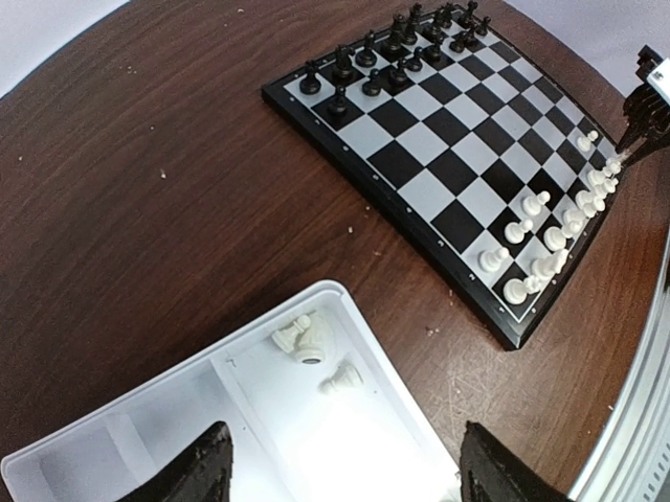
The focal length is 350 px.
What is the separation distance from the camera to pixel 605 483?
206 millimetres

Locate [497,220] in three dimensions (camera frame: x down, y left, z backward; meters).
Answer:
(-0.031, -0.115, -0.246)

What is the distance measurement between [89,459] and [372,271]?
0.245 m

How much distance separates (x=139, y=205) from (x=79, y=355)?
0.121 meters

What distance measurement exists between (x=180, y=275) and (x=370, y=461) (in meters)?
0.176

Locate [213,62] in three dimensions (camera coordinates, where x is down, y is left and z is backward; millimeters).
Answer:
(-191, 126, -285)

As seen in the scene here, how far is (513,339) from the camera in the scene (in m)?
0.221

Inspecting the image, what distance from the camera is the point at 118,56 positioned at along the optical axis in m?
0.281

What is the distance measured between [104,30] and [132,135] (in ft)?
0.673

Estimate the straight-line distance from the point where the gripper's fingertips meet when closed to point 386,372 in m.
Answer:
0.108

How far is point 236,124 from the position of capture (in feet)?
0.868

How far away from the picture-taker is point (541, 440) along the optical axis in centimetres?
21.5

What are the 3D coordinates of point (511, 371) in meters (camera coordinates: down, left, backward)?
(0.081, -0.122, -0.229)

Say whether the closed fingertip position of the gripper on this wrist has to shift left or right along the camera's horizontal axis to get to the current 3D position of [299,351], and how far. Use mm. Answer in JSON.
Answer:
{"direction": "left", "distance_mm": 28}

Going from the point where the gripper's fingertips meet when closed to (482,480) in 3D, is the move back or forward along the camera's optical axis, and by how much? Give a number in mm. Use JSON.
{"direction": "back", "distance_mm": 19}

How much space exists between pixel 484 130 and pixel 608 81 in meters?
0.322

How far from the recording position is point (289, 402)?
0.674 feet

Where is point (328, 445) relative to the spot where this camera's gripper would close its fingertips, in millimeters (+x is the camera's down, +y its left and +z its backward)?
(62, 11, -107)

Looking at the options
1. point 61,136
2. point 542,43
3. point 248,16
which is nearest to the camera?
point 61,136

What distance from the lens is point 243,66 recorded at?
286 mm

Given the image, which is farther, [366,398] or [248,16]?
[248,16]

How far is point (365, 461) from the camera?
7.82 inches

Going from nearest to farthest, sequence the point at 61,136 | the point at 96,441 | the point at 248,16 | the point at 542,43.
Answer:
1. the point at 96,441
2. the point at 61,136
3. the point at 248,16
4. the point at 542,43

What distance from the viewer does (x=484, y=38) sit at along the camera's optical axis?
31.9 centimetres

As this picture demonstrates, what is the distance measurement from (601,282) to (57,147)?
51.7 cm

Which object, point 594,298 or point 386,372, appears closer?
point 386,372

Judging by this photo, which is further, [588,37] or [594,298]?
[588,37]
